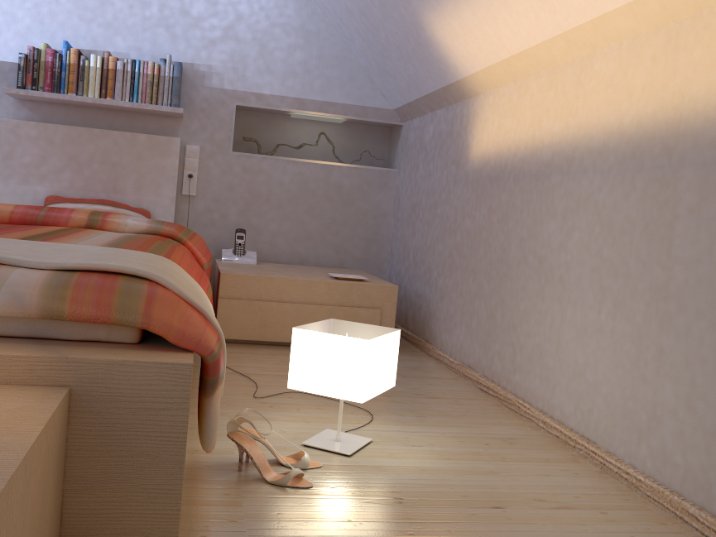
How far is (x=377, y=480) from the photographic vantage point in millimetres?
1837

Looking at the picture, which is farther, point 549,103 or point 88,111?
point 88,111

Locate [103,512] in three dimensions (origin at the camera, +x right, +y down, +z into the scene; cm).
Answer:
(-46, 44, 131)

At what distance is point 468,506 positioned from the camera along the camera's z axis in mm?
1725

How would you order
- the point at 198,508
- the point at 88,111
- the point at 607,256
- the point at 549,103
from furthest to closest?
the point at 88,111 → the point at 549,103 → the point at 607,256 → the point at 198,508

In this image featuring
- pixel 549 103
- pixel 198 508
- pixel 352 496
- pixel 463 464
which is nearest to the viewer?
pixel 198 508

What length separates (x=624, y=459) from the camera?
2.04 meters

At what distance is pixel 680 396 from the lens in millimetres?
1832

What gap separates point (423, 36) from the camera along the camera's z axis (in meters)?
3.36

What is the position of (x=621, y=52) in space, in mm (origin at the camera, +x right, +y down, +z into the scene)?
(784, -644, 2199)

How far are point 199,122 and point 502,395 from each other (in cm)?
243

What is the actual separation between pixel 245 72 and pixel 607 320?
2805 mm

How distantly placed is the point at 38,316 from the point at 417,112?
3.08 m

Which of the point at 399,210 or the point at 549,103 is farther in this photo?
the point at 399,210

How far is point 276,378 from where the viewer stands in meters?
2.81

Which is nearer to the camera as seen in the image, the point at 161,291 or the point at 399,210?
the point at 161,291

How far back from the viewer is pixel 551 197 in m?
2.55

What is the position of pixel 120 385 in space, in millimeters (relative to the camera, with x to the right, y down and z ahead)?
(-422, 209, 1295)

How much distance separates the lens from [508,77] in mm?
2941

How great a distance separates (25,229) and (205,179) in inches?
71.3

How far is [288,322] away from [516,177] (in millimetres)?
1278

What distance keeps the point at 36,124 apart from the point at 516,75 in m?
2.58

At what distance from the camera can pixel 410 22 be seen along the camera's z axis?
336 cm
